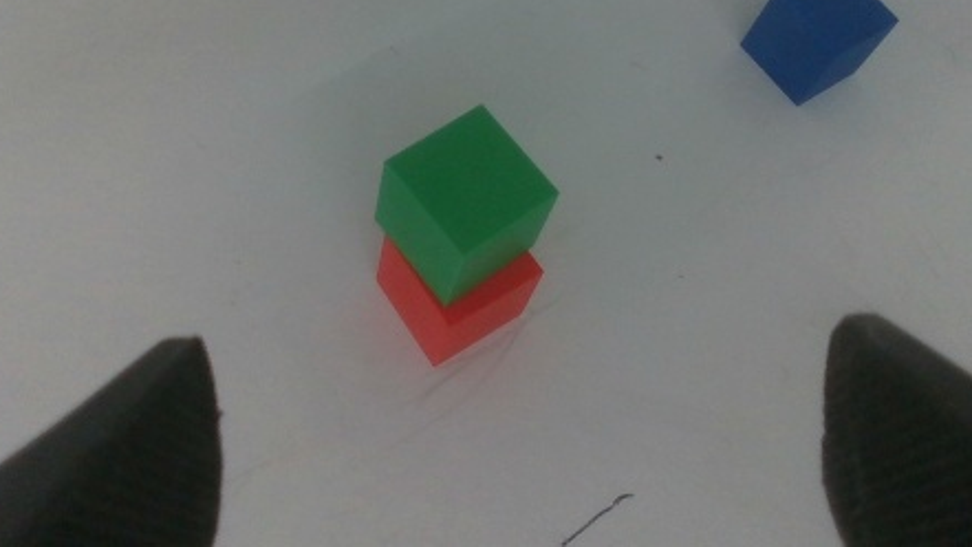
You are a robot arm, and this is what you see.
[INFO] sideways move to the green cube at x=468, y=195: left: 15 millimeters
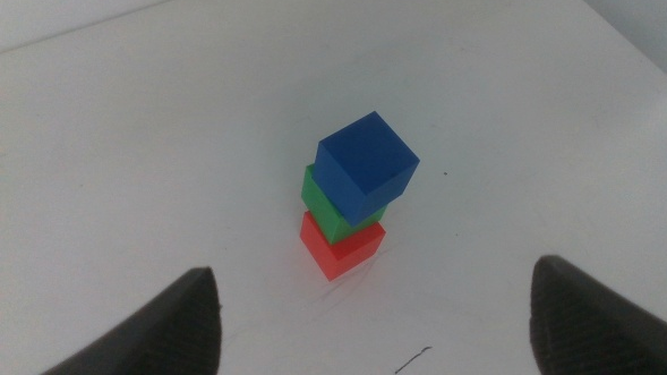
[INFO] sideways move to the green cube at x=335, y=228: left: 24 millimeters
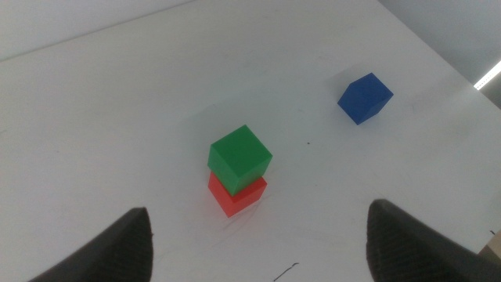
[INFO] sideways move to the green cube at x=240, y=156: left: 15 millimeters
